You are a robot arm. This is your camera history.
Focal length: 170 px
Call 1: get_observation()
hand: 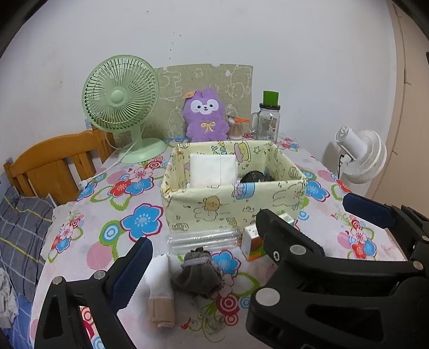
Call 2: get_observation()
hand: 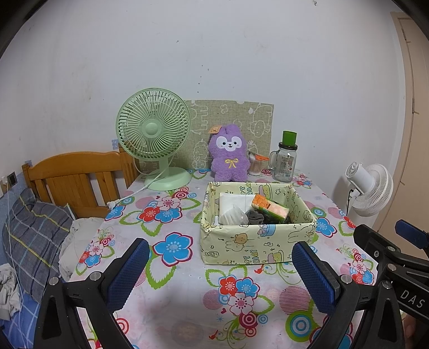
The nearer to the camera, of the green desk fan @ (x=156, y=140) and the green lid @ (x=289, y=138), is the green desk fan.
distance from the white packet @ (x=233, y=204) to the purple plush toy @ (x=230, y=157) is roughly 26 centimeters
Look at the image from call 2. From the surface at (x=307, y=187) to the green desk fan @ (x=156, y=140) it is 55 centimeters.
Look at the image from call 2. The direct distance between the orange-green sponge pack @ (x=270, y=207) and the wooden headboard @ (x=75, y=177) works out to 90 centimeters.
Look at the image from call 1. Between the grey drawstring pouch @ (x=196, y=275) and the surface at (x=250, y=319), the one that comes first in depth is the surface at (x=250, y=319).
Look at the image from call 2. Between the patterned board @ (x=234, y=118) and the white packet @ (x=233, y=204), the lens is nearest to the white packet.
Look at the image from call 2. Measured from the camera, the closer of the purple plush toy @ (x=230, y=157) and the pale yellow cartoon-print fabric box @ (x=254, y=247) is the pale yellow cartoon-print fabric box.
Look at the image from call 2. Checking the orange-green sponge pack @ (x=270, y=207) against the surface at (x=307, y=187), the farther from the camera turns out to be the surface at (x=307, y=187).
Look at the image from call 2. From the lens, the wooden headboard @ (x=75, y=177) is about 67 centimeters away.
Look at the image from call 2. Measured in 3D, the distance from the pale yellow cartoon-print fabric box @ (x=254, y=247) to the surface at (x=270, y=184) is 17 centimeters.
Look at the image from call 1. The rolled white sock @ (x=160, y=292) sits 16 centimeters from the camera.
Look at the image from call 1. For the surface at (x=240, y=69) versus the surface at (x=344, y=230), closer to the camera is the surface at (x=344, y=230).
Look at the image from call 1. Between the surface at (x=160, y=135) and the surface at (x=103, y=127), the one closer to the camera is the surface at (x=103, y=127).
